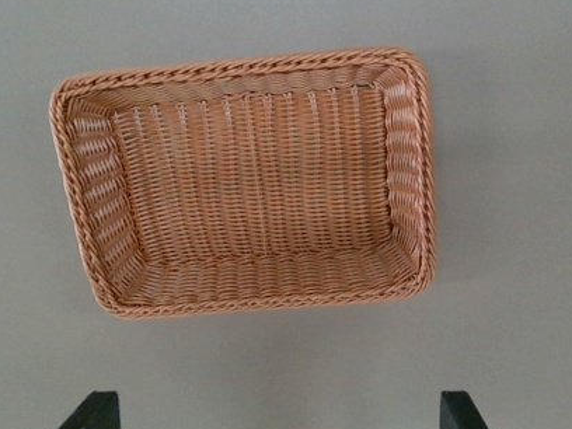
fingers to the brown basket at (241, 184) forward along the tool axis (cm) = 41
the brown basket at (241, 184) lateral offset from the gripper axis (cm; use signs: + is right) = -7
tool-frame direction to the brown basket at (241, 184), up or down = up
